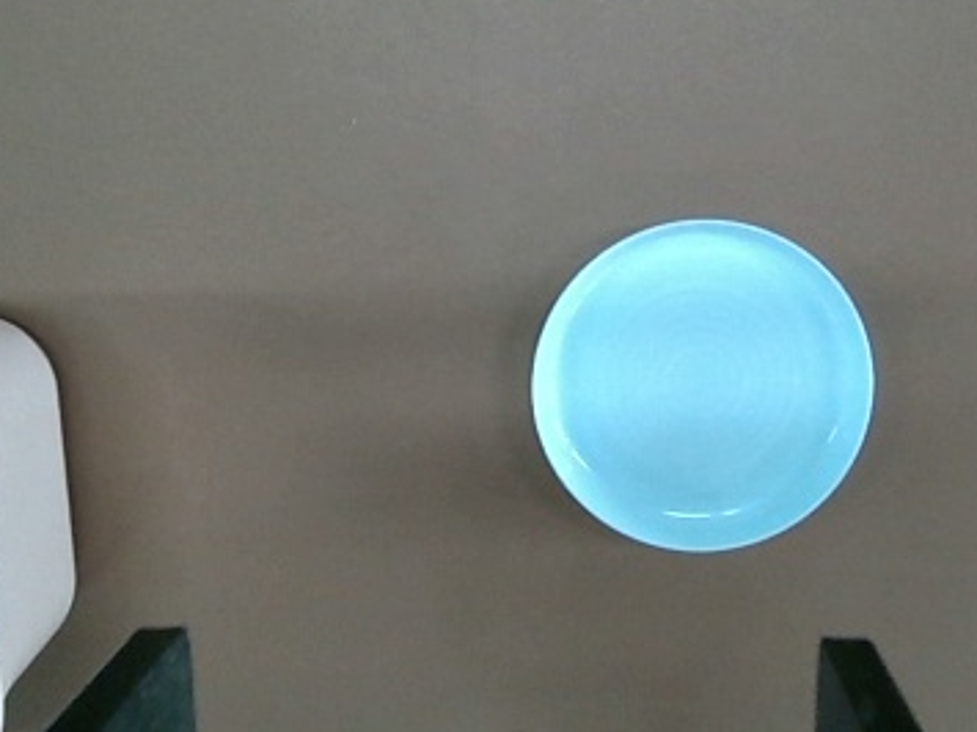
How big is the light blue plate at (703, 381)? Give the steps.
Physical span: about 18.2 cm
Edge pixels: (550, 462), (853, 310)
Span in the image = sqrt((853 - 550)^2 + (462 - 310)^2) = 339 px
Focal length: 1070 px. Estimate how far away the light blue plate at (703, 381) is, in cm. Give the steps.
Depth = focal length * physical span / span in the image = 1070 * 18.2 / 339 = 57.4 cm
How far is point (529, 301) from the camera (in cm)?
58.3
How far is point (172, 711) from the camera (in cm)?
14.7
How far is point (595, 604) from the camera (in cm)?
60.7
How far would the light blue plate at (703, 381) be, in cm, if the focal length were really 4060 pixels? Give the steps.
Depth = focal length * physical span / span in the image = 4060 * 18.2 / 339 = 218.0 cm
